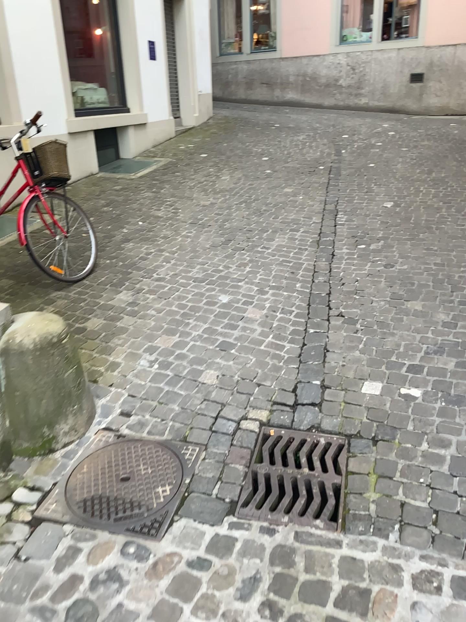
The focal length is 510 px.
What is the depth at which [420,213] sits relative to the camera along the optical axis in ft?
16.0

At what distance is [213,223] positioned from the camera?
4.84 metres

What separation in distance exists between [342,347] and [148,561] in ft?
5.29

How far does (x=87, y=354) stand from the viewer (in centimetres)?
252

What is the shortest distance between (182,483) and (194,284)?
6.00 feet

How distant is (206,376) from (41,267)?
1.83 m

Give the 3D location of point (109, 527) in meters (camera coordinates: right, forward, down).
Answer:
(-0.45, 1.87, 0.81)

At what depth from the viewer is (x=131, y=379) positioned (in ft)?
8.84

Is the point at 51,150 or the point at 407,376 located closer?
the point at 407,376

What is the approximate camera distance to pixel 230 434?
2.32m

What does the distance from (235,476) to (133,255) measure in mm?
2485

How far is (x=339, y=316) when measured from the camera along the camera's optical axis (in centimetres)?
324

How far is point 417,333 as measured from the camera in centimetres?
296

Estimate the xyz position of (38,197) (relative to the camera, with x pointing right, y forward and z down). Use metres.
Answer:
(-1.34, 3.56, -0.74)

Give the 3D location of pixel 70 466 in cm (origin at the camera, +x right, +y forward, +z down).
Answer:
(-68, 216, 68)

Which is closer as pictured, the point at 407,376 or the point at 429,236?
the point at 407,376

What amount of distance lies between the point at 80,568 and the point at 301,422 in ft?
3.62

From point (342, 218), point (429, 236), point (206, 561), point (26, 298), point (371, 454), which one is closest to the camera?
point (206, 561)

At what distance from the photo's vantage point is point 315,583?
5.33ft

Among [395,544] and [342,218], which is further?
[342,218]

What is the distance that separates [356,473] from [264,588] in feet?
2.05

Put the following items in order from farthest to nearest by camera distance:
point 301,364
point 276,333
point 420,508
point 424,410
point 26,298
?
point 26,298, point 276,333, point 301,364, point 424,410, point 420,508

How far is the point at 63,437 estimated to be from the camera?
7.50 feet
